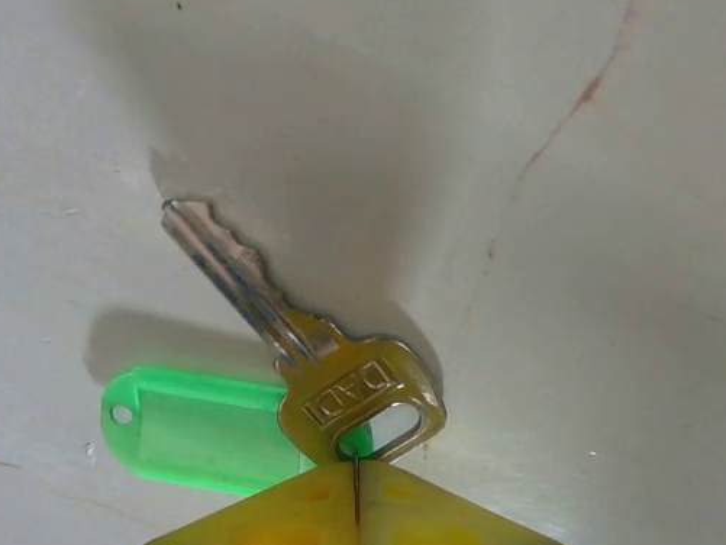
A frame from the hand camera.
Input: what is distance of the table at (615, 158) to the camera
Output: 71 mm.
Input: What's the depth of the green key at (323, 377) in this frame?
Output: 86 mm.
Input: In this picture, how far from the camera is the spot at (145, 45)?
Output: 73 mm.
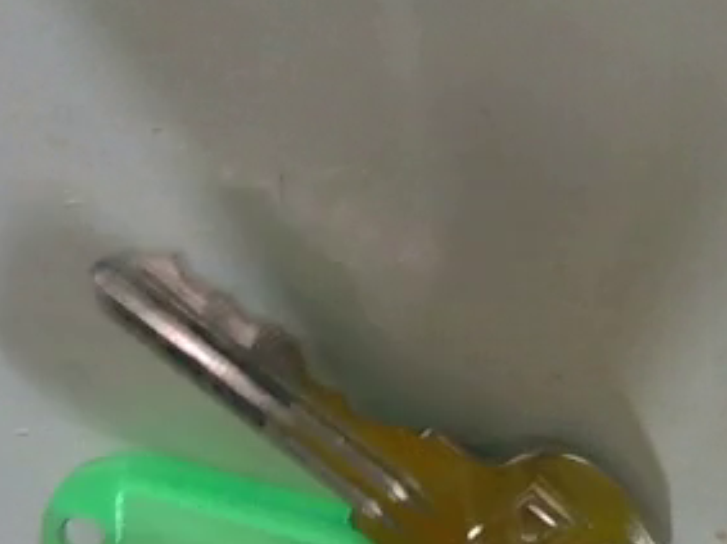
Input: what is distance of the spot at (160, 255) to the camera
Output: 88 mm.
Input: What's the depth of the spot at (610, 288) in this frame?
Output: 76 mm.
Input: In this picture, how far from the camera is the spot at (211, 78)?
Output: 80 mm.
